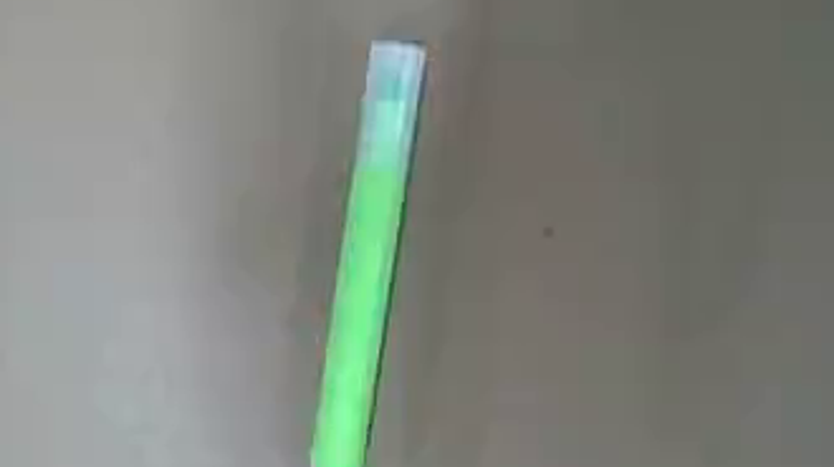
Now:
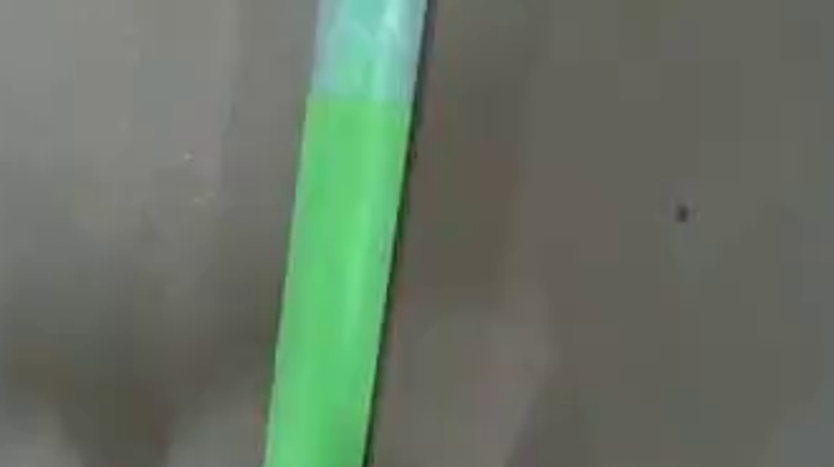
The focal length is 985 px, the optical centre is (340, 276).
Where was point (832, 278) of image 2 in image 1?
[626, 264]
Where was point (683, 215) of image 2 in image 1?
[548, 230]
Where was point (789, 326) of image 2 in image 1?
[605, 290]
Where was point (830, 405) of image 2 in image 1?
[628, 333]
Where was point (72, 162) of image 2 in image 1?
[226, 197]
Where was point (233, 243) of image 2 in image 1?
[311, 242]
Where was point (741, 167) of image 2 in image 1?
[577, 205]
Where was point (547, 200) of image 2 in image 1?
[476, 221]
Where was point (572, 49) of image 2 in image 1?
[489, 143]
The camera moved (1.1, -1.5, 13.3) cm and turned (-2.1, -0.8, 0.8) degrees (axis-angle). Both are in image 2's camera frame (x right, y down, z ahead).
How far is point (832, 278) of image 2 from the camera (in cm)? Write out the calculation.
Match in image 1: (626, 264)
Lens distortion: small
With the camera's turn undone = (626, 264) rotated by (2.1, 0.8, -0.8) degrees = (641, 224)
Parallax in x = 641 − 832 = -191 px
Pixels from centre = 641 − 340 = 301 px
Depth = (focal length × move right − pixels from centre × move ahead) ÷ parallax = (985 × 1.1 − 301 × 13.3) ÷ (-191) = (1083.5 − 4003.3) ÷ (-191) = -2919.8 ÷ (-191) = 15.3 cm
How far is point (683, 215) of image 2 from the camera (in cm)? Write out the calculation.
Match in image 1: (548, 230)
Lens distortion: small
With the camera's turn undone = (548, 230) rotated by (2.1, 0.8, -0.8) degrees = (562, 191)
Parallax in x = 562 − 683 = -121 px
Pixels from centre = 562 − 340 = 222 px
Depth = (focal length × move right − pixels from centre × move ahead) ÷ parallax = (985 × 1.1 − 222 × 13.3) ÷ (-121) = (1083.5 − 2952.6) ÷ (-121) = -1869.1 ÷ (-121) = 15.4 cm
